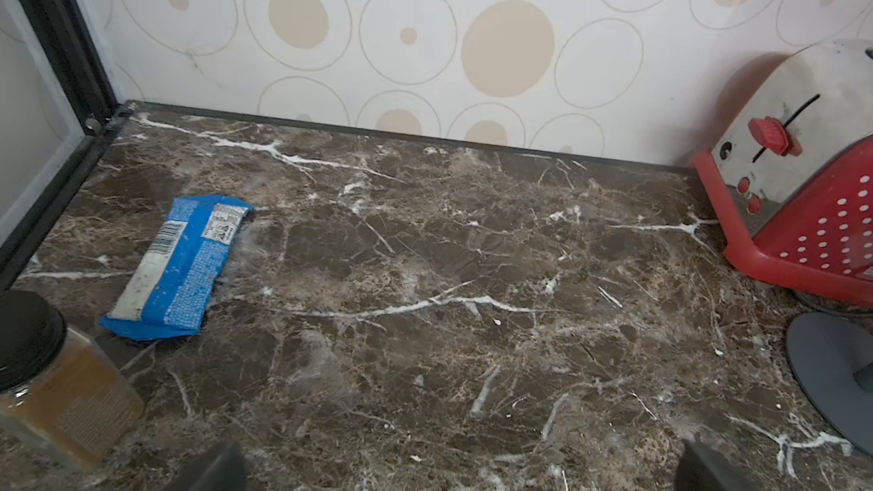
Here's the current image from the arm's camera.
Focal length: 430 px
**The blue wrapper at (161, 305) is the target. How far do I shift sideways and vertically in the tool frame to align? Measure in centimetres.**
It's 21.1 centimetres left and 10.1 centimetres down in the gripper's frame.

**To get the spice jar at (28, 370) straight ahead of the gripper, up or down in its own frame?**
In the gripper frame, pointing straight at the spice jar at (28, 370) requires the gripper to move down.

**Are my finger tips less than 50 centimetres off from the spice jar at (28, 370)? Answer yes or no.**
yes

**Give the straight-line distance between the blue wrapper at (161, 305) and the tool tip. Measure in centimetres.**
29.8 centimetres away.

